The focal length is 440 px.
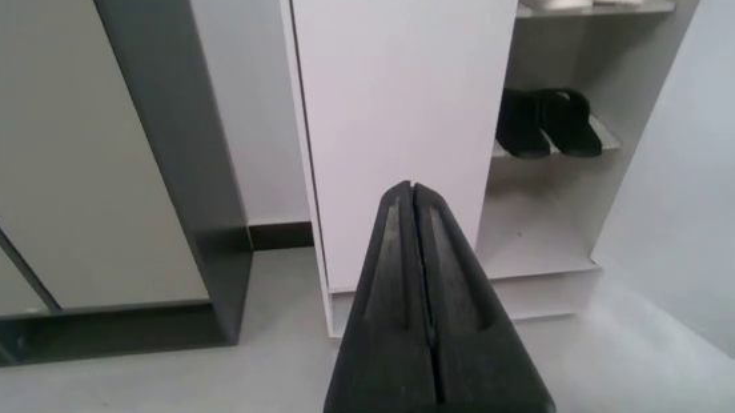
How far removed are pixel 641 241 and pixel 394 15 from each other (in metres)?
0.497

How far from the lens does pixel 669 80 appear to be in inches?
21.37

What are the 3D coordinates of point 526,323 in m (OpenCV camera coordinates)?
(0.296, 0.218, 0.811)

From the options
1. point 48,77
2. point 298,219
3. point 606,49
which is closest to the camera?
point 48,77

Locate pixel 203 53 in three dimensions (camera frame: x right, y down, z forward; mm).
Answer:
(-268, -247, 724)

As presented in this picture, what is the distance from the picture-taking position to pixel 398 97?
51.5cm

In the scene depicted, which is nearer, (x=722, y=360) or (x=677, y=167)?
(x=677, y=167)

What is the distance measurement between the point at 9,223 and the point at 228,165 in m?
0.340

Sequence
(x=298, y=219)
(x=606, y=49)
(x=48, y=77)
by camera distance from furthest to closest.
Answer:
(x=298, y=219) → (x=606, y=49) → (x=48, y=77)

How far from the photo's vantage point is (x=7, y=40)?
17.49 inches

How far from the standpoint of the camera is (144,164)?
1.773 ft

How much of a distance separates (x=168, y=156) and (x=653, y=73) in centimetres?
64.2

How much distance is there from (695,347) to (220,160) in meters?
0.915

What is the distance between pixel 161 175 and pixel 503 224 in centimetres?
58.7

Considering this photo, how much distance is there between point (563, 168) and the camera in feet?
2.785

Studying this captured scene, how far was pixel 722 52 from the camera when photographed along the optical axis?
48.9 cm

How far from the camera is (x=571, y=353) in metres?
0.773

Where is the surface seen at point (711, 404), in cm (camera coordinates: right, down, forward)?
(56.2, 32.3, 70.0)

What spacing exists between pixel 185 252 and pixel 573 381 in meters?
0.661

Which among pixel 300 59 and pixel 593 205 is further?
pixel 593 205

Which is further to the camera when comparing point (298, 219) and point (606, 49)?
point (298, 219)

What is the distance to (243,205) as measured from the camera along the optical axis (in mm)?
919

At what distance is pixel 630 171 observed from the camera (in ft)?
2.064
